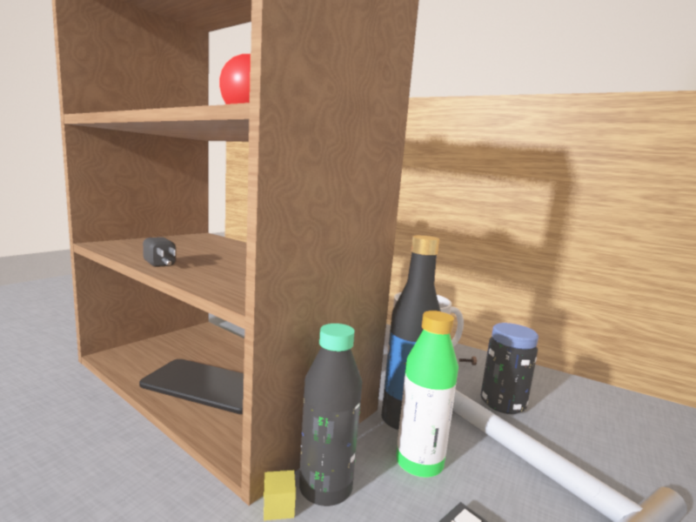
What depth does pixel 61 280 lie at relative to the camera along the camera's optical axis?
0.945 metres

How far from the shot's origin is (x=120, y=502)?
35.5 centimetres

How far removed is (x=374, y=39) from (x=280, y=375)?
32.0 cm

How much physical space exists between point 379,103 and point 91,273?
0.461 m

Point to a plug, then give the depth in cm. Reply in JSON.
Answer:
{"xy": [159, 251], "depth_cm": 44.4}

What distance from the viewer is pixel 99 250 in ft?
1.699

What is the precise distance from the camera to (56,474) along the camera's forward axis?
0.380 meters

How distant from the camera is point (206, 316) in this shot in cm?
73.4

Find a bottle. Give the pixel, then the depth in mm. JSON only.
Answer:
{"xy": [428, 398], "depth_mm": 394}

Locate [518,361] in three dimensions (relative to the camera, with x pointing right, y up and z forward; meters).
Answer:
(0.218, -0.128, 0.514)

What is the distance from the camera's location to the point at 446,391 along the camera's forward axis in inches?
15.51

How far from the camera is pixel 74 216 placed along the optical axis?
53.8 cm

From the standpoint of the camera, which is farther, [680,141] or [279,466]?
[680,141]

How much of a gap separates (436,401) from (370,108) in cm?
29.2

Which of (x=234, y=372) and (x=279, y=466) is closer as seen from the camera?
(x=279, y=466)

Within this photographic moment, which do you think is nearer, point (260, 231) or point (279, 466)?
point (260, 231)

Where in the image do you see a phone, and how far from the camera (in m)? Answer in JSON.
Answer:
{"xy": [198, 384], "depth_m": 0.514}

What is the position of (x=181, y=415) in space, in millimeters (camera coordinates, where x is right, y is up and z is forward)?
(-191, -177, 464)

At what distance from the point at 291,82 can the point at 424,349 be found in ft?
0.877

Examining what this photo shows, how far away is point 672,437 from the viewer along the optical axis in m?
0.513
